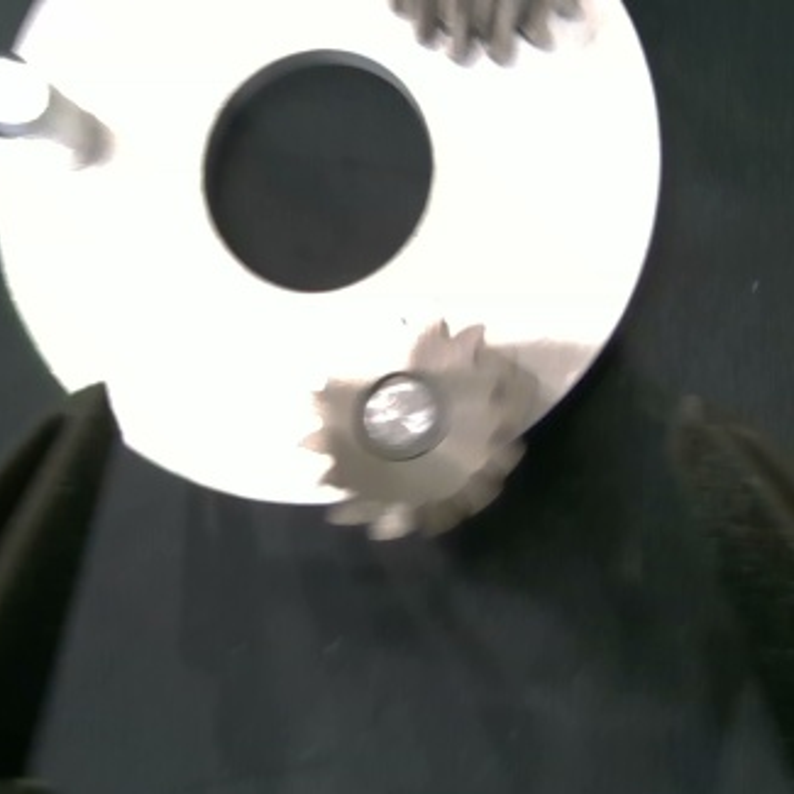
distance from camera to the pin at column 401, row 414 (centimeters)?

Its depth is about 13.5 centimeters.

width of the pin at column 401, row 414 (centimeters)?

1.5 centimeters or so.

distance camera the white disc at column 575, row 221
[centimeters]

About 15.9 centimeters.

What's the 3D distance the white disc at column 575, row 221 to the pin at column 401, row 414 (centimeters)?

Roughly 5.9 centimeters in a straight line.

